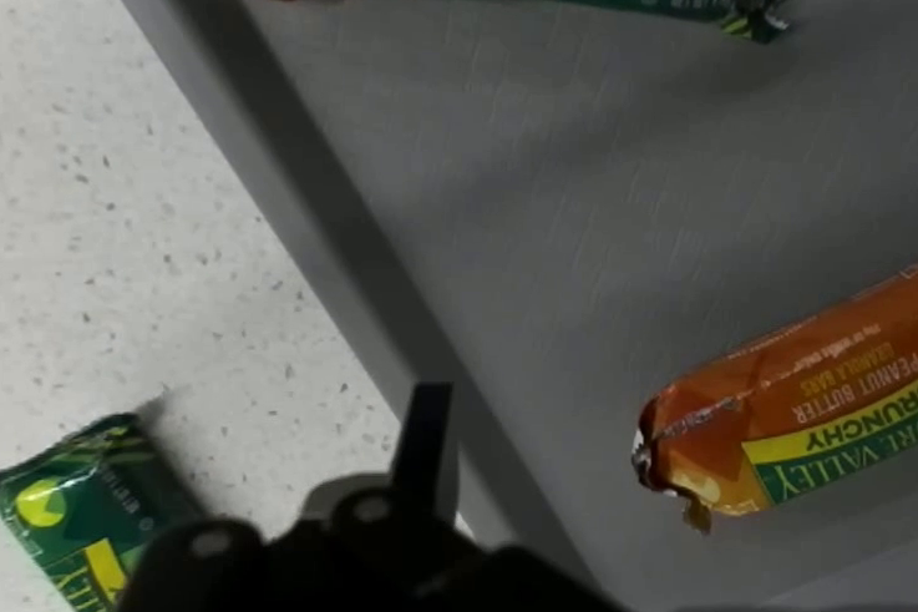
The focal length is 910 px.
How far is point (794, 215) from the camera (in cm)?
24.5
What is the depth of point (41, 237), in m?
0.249
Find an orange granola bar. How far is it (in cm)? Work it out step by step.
Location: (832, 394)
Edge pixels: (837, 305), (894, 454)
Size in pixels = sqrt((894 - 837)^2 + (454 - 305)^2) = 160 px
Real size ≈ 4.2 cm
Distance = focal length * real size / size in pixels = 910 * 4.2 / 160 = 23.9 cm
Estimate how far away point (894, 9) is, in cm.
22.6
